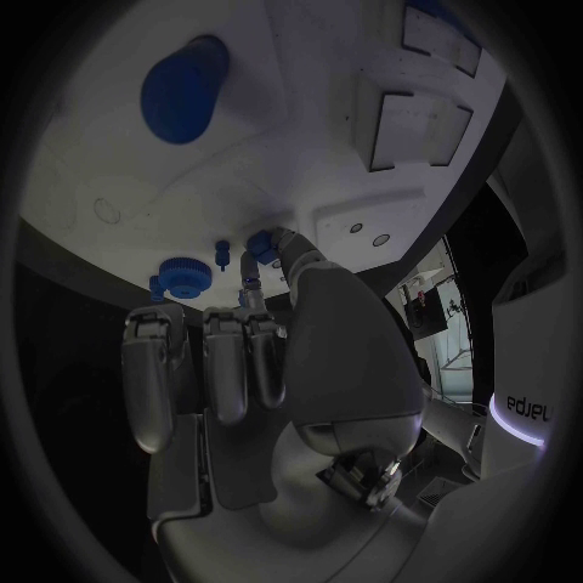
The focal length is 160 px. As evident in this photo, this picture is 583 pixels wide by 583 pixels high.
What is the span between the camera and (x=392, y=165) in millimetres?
78

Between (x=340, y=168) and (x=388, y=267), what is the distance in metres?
0.259

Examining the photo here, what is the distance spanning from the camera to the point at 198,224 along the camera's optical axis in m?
0.119

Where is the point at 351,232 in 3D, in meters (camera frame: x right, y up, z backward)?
(0.066, 0.048, -0.157)

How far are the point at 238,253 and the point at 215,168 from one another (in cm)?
8.7

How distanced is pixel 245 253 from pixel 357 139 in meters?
0.125

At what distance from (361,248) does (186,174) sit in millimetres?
192

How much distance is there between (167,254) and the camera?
13.7 centimetres

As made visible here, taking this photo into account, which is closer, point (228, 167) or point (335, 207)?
point (228, 167)

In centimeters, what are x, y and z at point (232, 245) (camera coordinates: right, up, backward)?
(-5.4, 3.5, -15.5)

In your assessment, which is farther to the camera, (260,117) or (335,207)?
(335,207)

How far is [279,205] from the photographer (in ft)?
0.409

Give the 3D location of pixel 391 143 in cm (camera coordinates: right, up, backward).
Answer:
(5.8, 6.5, -6.6)

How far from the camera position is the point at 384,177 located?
0.110 m

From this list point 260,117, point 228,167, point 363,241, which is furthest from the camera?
point 363,241

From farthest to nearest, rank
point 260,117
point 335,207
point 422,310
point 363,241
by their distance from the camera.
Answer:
point 422,310
point 363,241
point 335,207
point 260,117

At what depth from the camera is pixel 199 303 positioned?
0.261m

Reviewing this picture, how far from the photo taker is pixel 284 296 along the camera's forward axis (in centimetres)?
31.9

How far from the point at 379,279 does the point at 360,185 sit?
0.955ft

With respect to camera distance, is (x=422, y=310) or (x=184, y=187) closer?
(x=184, y=187)

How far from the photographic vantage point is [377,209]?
13.2 centimetres

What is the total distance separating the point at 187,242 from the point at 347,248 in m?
0.174

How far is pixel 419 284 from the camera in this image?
1.259 metres
